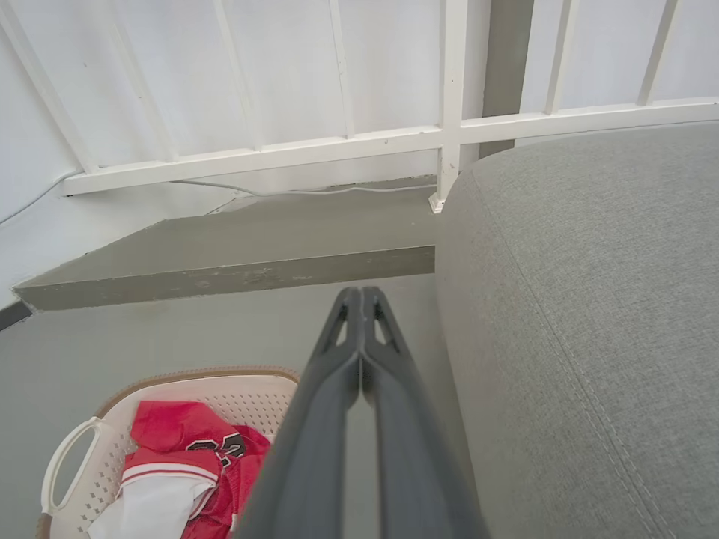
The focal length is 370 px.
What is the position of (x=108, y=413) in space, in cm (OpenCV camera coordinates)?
(-31.4, 18.1, 44.1)

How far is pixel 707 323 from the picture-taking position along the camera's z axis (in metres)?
0.207

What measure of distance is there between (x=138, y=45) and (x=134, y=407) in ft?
2.535

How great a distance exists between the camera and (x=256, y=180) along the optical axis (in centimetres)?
100.6

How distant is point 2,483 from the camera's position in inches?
20.34

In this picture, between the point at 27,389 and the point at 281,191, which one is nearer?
the point at 27,389

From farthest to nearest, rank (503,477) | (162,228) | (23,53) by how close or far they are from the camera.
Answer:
(162,228) → (23,53) → (503,477)

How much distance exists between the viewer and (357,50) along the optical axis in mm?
863

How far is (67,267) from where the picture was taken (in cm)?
83.1

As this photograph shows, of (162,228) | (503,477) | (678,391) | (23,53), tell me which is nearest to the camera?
(678,391)

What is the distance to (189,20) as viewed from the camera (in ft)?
2.632

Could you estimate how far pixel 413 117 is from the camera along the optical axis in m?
0.964

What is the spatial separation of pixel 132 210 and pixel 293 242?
457mm

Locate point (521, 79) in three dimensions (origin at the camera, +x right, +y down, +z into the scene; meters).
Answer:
(0.378, -0.443, 0.857)

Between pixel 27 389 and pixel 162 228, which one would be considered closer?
pixel 27 389

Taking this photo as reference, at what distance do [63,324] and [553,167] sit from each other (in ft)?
3.227

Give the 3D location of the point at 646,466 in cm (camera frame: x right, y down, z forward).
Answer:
(13.9, 9.5, 17.6)

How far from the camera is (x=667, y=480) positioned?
168mm

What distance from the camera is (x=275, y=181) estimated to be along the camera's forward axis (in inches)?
39.88

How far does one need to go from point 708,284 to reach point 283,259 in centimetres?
65.4

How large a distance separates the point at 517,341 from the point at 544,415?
0.186ft

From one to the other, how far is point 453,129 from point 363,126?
31.1 cm
